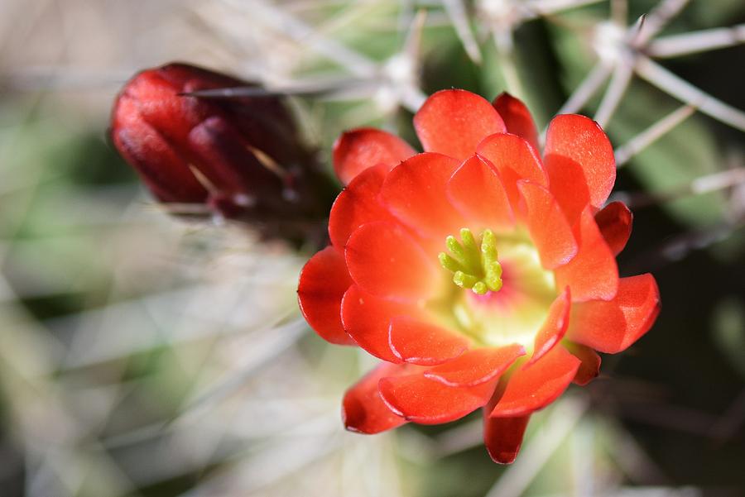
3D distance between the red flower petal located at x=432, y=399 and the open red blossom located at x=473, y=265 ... 2.2 centimetres
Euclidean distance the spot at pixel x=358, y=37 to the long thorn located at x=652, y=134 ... 5.6 centimetres
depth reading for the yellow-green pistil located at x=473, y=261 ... 15.6 centimetres
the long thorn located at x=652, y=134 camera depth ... 17.7 centimetres
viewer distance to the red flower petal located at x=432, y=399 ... 14.2 centimetres
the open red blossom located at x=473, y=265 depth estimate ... 15.7 centimetres
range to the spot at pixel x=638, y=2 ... 18.5 centimetres
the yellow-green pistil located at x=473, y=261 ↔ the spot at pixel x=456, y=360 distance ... 1.5 centimetres
